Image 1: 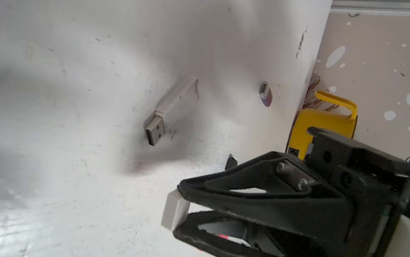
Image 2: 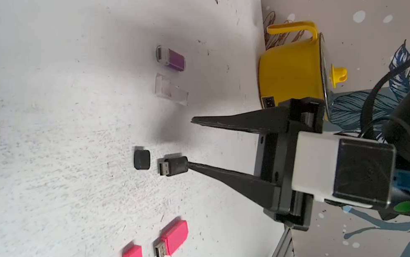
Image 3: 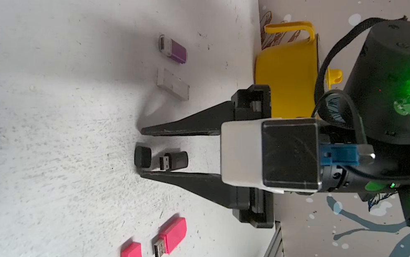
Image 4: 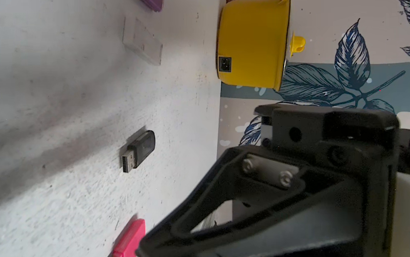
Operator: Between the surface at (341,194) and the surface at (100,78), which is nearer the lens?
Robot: surface at (341,194)
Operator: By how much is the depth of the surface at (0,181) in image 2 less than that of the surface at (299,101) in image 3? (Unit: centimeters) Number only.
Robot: 45.3
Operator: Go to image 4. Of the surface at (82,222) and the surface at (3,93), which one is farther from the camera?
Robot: surface at (82,222)
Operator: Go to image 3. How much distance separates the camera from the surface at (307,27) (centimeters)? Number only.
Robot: 59.0
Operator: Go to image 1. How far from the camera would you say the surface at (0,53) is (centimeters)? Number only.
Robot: 7.9
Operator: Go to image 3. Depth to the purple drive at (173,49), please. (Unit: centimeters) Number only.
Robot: 29.3
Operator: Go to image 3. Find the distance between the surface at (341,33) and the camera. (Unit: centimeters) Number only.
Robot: 69.6
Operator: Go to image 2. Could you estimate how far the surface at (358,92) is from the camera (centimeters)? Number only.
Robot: 69.4
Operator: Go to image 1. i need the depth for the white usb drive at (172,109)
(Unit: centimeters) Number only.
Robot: 17.2
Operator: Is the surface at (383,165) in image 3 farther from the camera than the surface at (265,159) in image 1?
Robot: yep
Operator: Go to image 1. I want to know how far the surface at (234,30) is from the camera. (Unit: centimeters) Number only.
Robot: 24.8
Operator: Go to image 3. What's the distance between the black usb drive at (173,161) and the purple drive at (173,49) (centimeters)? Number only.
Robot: 10.9
